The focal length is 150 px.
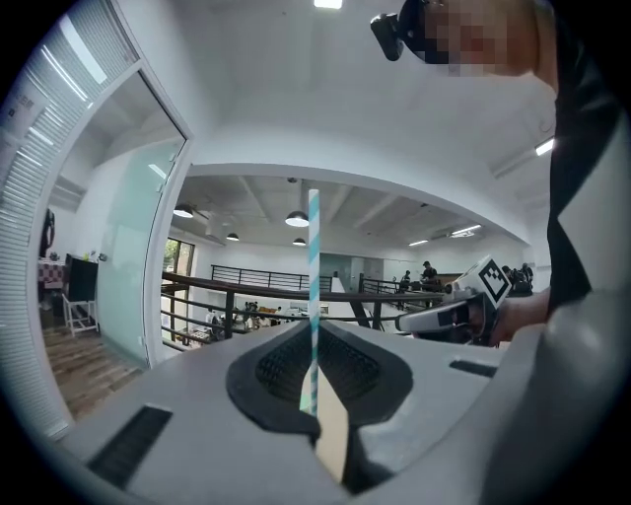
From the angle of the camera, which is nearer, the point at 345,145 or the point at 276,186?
the point at 345,145

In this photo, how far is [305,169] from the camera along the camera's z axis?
133.8 centimetres

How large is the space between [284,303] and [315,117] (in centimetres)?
724.4

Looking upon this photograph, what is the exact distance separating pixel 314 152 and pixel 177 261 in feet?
19.47

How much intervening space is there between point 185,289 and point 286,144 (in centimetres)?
637.2

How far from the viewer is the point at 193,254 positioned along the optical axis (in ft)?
16.38

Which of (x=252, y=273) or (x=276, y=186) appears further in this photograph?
(x=252, y=273)

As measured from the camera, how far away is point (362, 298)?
125.7 centimetres

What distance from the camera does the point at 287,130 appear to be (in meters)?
1.35

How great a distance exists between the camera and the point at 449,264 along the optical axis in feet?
17.93

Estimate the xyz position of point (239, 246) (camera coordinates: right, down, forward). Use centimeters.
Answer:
(-347.8, -16.4, 634.4)

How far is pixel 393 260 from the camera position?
7144mm

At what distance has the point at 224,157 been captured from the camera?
4.015ft

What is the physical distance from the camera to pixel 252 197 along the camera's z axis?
167.82 inches

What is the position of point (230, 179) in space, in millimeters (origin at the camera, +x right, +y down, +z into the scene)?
(-2258, -1880, 3414)

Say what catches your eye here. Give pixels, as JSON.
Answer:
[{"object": "striped straw", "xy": [314, 287]}]

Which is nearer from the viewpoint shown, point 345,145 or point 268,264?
point 345,145

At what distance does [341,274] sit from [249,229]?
481.1 centimetres
